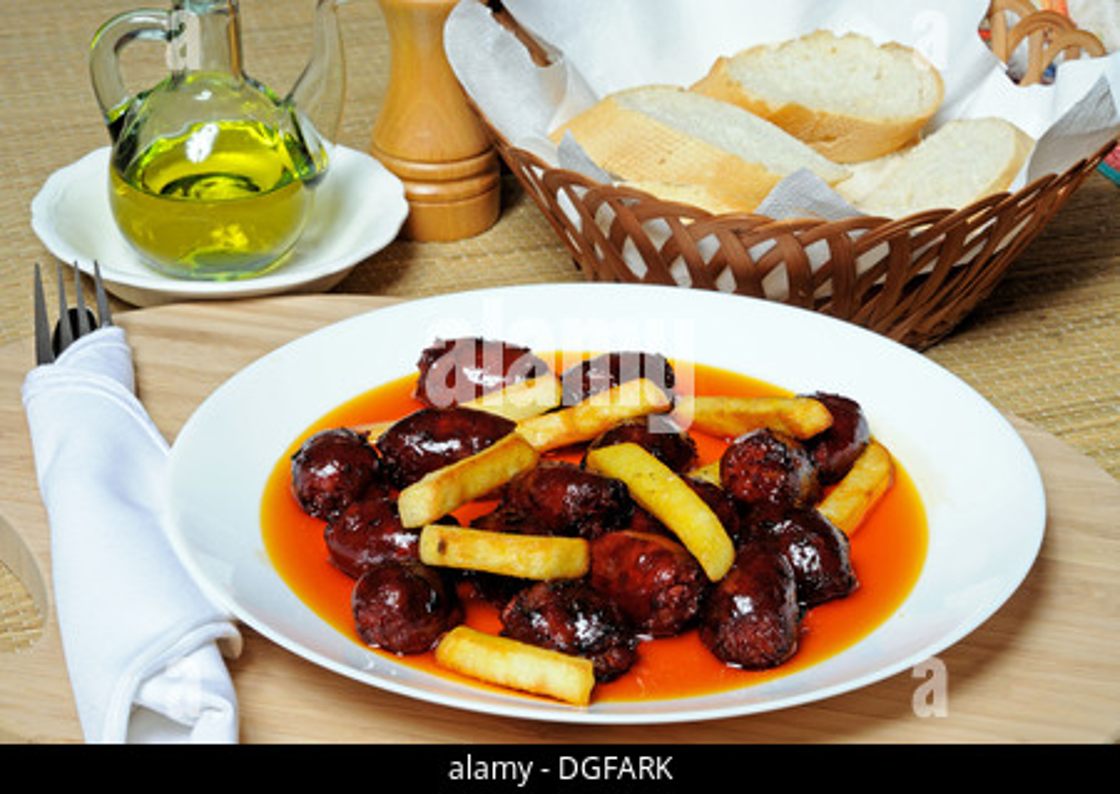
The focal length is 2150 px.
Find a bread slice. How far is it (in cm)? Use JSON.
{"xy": [693, 145], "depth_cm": 86.7}
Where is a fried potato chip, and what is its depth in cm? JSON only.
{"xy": [506, 553], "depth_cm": 63.2}
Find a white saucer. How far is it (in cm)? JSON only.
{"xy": [312, 262], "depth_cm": 91.0}
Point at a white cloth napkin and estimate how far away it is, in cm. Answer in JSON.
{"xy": [123, 561], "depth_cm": 65.8}
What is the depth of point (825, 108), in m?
0.944
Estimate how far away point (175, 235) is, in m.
0.861
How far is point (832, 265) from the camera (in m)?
0.803
